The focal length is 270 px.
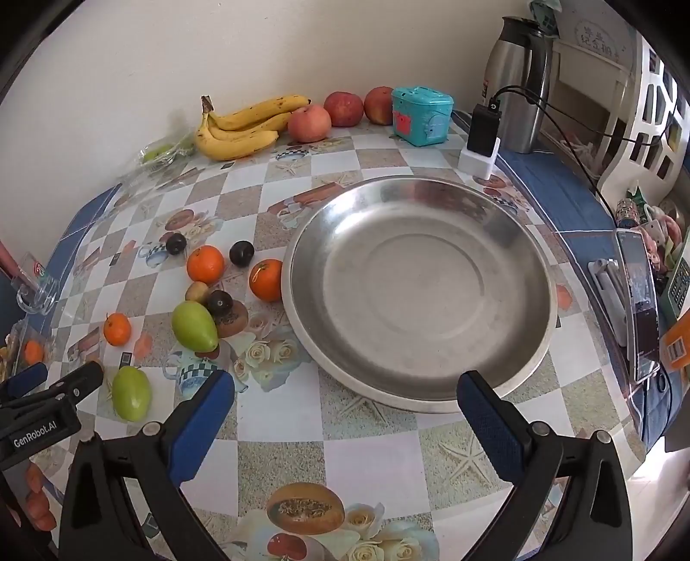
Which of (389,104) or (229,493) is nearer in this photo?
(229,493)

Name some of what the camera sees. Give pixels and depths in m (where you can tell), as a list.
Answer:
- stand (612,305)
- steel thermos (520,82)
- mangoes (194,326): 0.185 m
- charger (483,138): 0.266 m
- teal tin (421,115): 0.304 m
- bare steel plate (421,289): 0.221 m

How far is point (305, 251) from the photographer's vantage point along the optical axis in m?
0.22

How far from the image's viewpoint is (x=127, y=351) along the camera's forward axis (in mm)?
211

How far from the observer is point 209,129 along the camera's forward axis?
378 mm

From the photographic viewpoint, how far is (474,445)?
5.82 inches

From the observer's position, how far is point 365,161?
331 mm

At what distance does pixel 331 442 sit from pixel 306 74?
580mm

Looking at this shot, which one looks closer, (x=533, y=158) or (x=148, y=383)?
(x=148, y=383)

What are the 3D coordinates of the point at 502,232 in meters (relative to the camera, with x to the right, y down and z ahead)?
(0.159, -0.065, 0.226)

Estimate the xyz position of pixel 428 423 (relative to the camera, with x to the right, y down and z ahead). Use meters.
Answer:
(0.059, 0.088, 0.163)

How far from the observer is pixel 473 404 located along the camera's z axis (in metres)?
0.09

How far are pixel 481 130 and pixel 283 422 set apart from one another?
0.39 meters

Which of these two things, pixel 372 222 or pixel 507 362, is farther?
pixel 372 222

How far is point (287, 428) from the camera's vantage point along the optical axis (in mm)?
170

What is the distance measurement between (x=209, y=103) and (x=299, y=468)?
0.56 metres

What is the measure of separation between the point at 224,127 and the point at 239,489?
53.2cm

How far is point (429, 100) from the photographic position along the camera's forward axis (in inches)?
11.18
